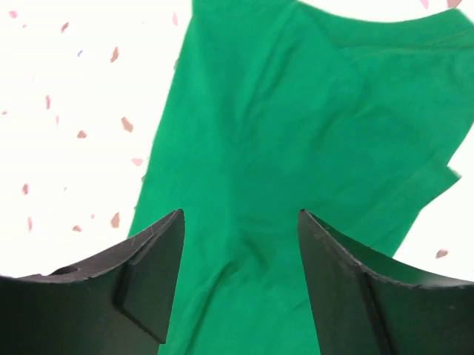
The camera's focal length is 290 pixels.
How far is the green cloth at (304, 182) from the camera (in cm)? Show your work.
Real size ≈ 25.1 cm
Endpoints: (147, 172), (444, 191)
Apparent size = √((444 - 147)² + (191 - 172)²) = 298 px
Distance = focal length × real size / apparent size = 290 × 25.1 / 298 = 24.4 cm
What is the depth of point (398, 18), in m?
0.20
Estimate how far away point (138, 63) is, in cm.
27.9
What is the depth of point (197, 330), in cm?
28.3
